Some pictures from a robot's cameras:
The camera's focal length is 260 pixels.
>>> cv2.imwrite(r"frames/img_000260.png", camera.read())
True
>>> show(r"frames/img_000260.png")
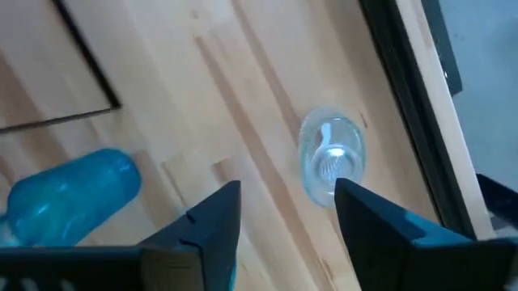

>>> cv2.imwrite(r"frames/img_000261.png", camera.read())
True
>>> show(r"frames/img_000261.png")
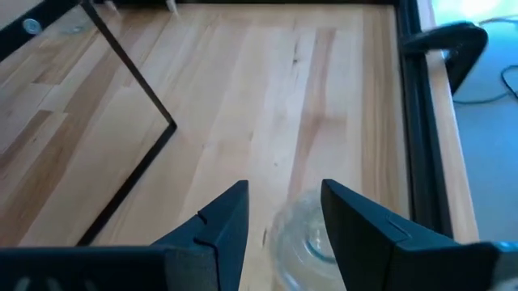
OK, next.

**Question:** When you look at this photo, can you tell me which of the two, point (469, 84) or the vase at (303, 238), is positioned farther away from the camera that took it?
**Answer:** That would be point (469, 84).

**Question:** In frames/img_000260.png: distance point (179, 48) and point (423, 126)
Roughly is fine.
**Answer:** Looks like 0.23 metres.

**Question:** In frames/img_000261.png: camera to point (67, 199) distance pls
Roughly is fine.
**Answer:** Approximately 0.24 metres.

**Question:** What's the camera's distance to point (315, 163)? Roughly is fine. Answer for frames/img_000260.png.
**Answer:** Point (315, 163) sits about 0.18 metres away.

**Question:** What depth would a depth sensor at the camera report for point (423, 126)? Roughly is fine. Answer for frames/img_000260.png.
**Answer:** Roughly 0.23 metres from the viewpoint.

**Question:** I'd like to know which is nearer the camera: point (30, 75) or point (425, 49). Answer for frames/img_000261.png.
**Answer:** Going with point (425, 49).

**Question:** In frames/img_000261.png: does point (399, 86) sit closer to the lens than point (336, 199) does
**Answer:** no

